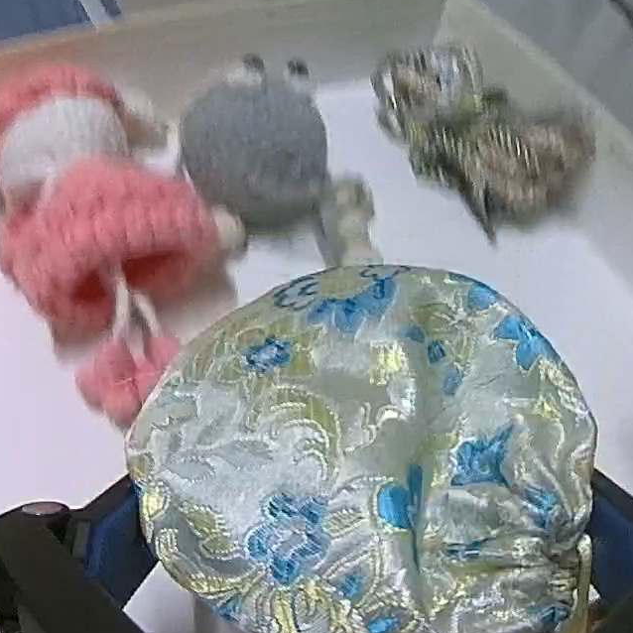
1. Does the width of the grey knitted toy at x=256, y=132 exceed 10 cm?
no
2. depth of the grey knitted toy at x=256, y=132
About 23.5 cm.
